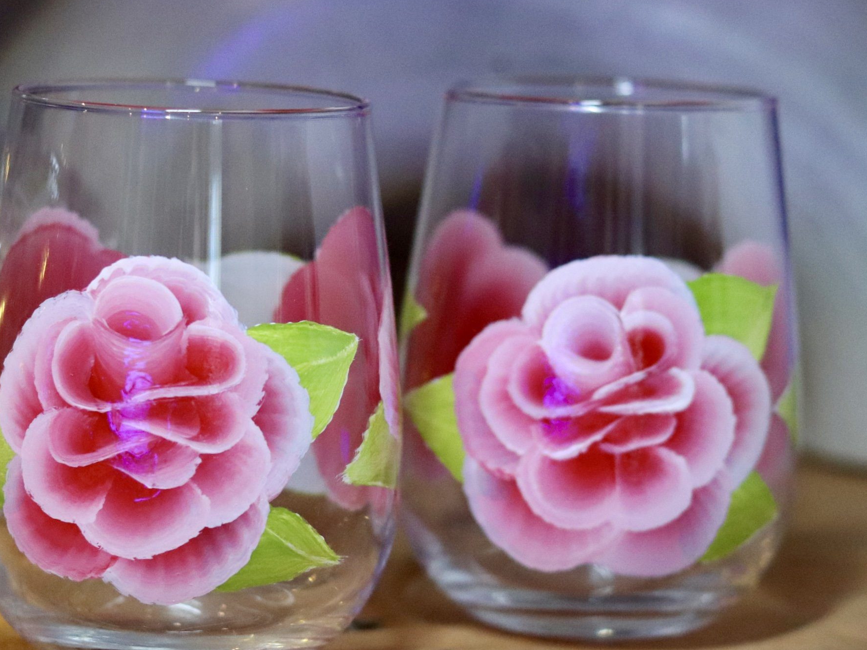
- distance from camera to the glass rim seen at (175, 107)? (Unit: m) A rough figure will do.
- 0.48 m
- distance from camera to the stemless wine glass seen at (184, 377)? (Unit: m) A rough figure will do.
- 0.44 m
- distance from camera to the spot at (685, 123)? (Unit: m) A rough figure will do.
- 0.50 m
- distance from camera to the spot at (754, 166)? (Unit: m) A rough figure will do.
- 0.51 m
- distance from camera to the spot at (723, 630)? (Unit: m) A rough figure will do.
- 0.53 m
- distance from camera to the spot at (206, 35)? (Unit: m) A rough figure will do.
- 0.67 m
